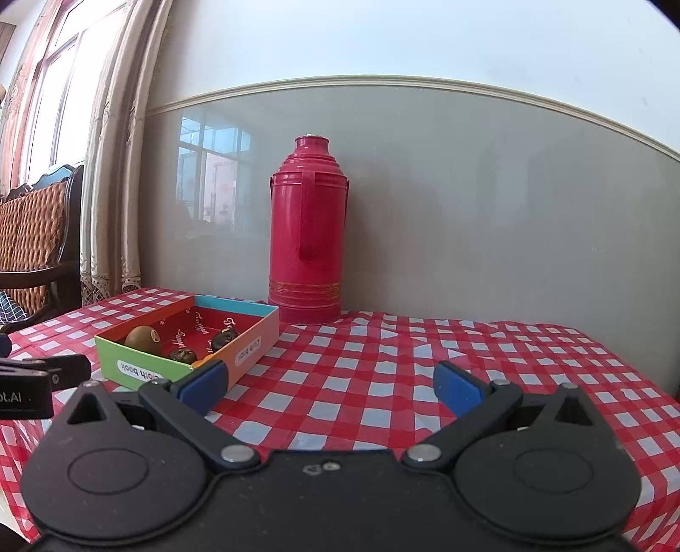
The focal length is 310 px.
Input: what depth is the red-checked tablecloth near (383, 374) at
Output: 0.408 meters
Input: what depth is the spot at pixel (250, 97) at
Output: 0.690 meters
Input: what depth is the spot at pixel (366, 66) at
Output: 0.621 meters
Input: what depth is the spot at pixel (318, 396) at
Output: 0.350 meters
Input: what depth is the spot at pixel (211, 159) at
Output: 0.740 meters
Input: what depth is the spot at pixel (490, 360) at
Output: 0.435 meters
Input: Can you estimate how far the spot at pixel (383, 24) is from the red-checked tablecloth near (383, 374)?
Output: 0.807 meters
